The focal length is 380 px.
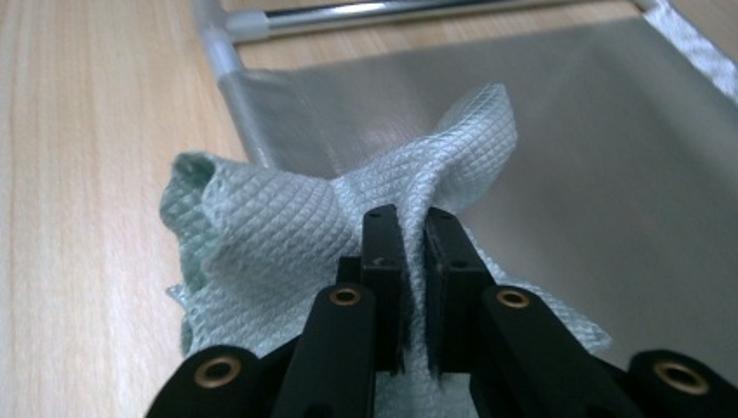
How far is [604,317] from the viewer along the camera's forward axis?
12.6 centimetres

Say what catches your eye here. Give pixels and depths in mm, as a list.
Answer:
- pale green waffle-weave cloth (277,235): 84 mm

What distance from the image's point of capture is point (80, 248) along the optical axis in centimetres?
10.7

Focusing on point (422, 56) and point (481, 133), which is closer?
point (481, 133)

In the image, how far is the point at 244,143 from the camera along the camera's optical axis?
133 mm

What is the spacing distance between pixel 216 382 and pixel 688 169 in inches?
8.12

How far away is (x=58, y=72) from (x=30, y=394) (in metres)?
0.107

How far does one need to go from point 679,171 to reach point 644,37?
0.320ft

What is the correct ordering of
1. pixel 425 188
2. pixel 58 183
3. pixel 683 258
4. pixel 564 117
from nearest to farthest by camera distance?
pixel 425 188, pixel 58 183, pixel 683 258, pixel 564 117

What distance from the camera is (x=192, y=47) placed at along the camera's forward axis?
151 millimetres

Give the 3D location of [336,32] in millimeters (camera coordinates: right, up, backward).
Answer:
(-14, 80, -171)

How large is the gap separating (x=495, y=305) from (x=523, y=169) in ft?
0.332

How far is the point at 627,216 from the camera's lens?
149 mm

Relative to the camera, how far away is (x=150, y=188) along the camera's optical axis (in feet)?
0.392

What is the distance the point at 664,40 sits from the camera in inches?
8.57

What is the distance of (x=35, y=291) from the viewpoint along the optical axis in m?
0.100

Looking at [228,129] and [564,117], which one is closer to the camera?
[228,129]

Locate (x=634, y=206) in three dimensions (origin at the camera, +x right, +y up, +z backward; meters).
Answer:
(0.108, 0.001, -0.153)
